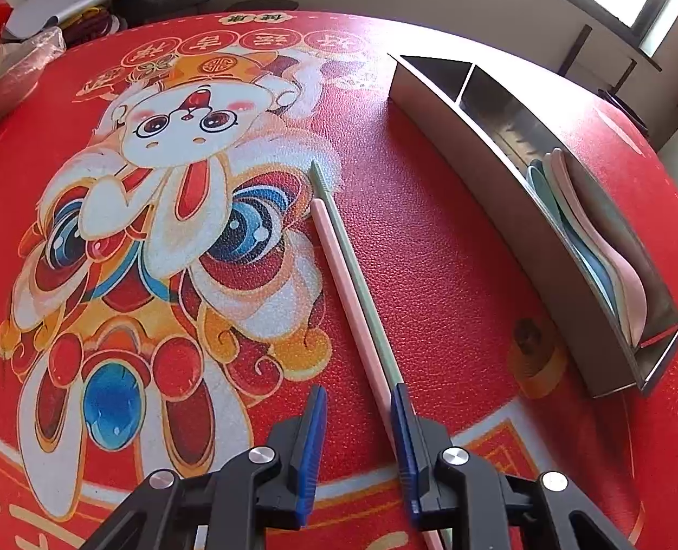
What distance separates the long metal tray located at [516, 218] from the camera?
16.8 cm.

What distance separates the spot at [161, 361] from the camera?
12.6 cm.

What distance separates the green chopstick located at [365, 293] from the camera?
15.2 cm.

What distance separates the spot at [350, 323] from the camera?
14.5 cm.

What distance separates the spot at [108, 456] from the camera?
10.1 cm.

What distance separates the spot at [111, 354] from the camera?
12.3 cm.

